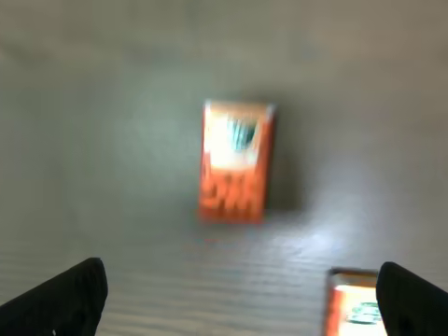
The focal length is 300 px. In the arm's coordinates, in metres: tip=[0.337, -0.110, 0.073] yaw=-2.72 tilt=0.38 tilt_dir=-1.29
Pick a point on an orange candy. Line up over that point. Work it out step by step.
Orange candy: pixel (241, 159)
Where the gripper would land: (237, 219)
Offset right in the picture ≈ 0.002 m
Offset up in the picture ≈ 0.034 m
Picture right, in the arm's axes = (cos(yaw), sin(yaw)) = (cos(-2.72), sin(-2.72)) = (-0.912, -0.409)
Picture up, in the arm's axes = (-sin(yaw), cos(yaw)) = (0.409, -0.912)
Move = offset right × picture right + offset up × picture up = 0.002 × (-0.912, -0.409) + 0.034 × (0.409, -0.912) = (0.012, -0.032) m
Target = tip + move = (0.337, -0.110) + (0.012, -0.032) = (0.349, -0.142) m
Length of the move = √(0.012² + (-0.032)²) = 0.034 m
Lined up before moving (within 0.02 m)? 0.034 ≥ 0.02, so no
